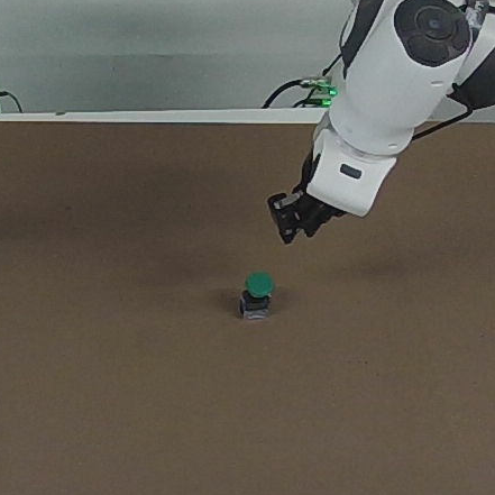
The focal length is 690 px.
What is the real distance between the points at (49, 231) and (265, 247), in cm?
34.1
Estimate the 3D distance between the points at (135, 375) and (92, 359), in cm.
6.5
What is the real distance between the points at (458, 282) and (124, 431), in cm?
55.4
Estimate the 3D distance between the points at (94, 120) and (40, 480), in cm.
64.7
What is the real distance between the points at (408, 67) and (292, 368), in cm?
49.1
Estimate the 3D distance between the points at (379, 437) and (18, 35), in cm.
140.2
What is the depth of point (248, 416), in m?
0.922
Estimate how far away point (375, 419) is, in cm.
92.3
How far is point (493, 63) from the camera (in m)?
0.655
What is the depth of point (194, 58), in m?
1.922
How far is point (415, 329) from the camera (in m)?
0.997
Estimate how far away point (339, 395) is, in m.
0.942
